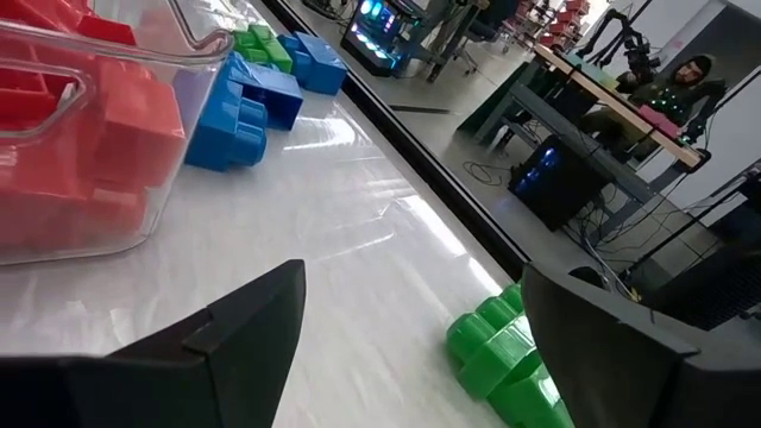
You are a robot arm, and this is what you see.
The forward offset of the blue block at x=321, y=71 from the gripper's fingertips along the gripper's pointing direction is 32 cm.
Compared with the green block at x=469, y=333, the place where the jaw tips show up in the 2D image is higher.
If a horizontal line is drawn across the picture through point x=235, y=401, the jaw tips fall above it.
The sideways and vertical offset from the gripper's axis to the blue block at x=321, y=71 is 7 cm left and 5 cm up.
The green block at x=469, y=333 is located 13 cm from the end effector's fingertips.
